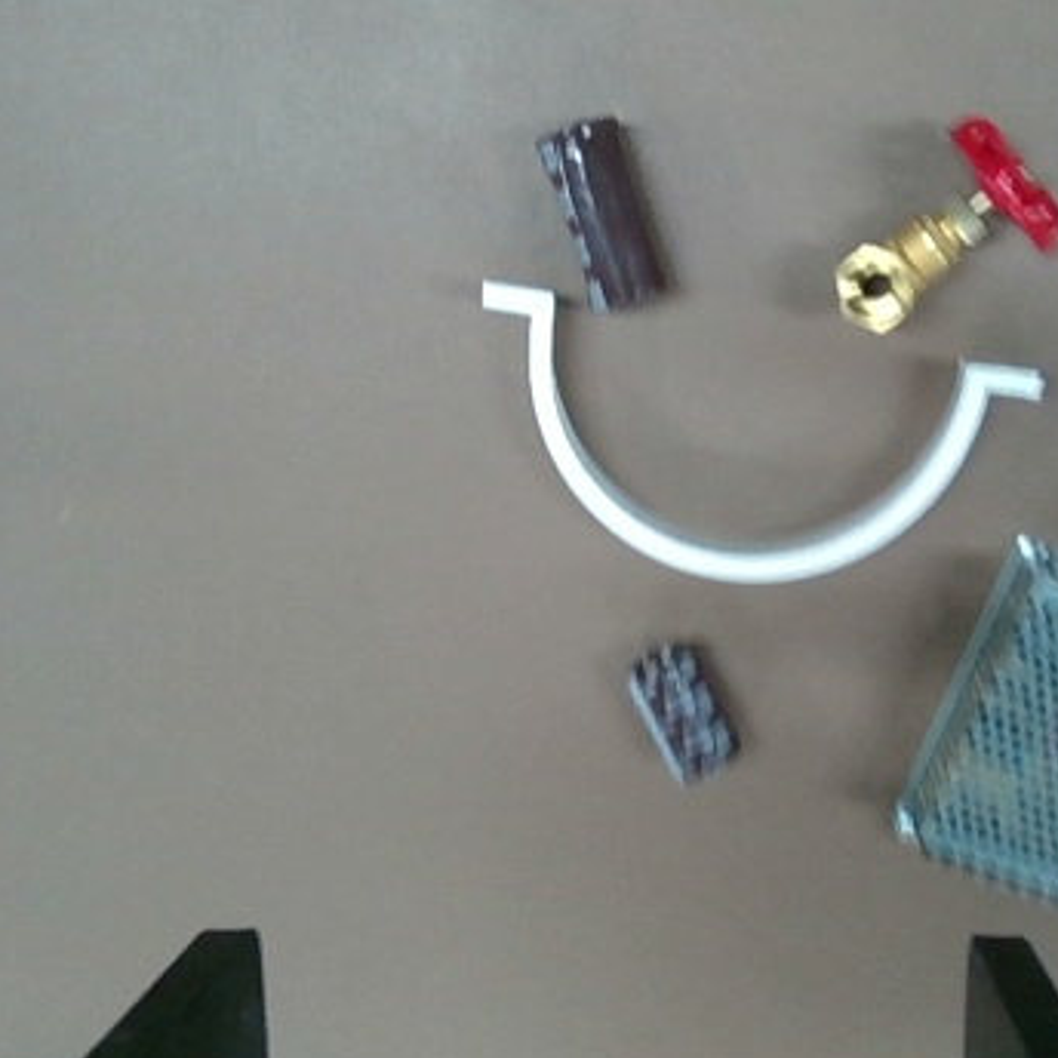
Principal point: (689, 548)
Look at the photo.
(1) Provide the 3D position vector of the dark brown electrolytic capacitor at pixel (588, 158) in the camera's frame, axes x right, y down, z forward, in centimetres.
Solution: [-3.4, -13.2, 40.2]
(2) Find the brass valve in the camera frame (x right, y down, z forward) and report its coordinates in centimetres.
Solution: [6.7, -9.3, 41.4]
